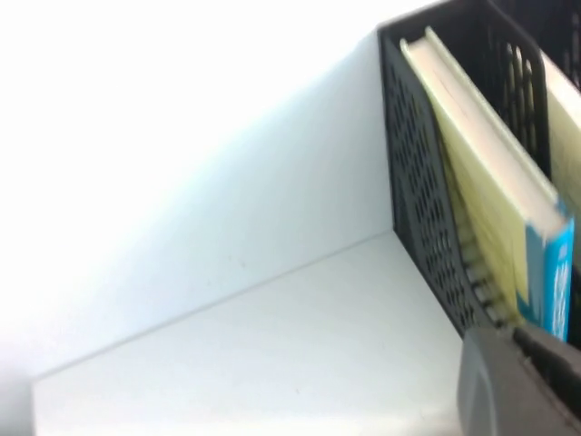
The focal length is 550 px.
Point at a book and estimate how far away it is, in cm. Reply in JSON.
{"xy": [523, 226], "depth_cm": 32.3}
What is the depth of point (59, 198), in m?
0.47
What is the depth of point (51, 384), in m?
0.64
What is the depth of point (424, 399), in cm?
54.9
